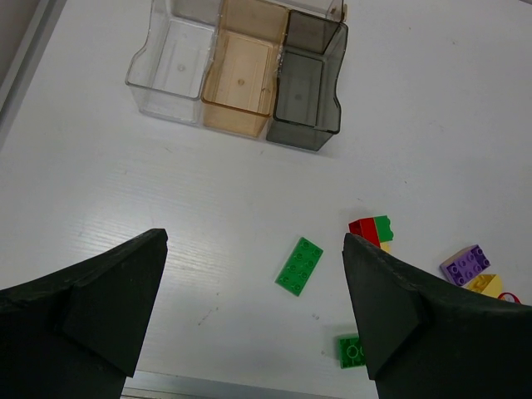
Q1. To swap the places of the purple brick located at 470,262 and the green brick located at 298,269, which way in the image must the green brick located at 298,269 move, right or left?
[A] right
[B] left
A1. A

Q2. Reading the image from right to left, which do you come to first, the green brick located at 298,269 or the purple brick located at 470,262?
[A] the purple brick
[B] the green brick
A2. A

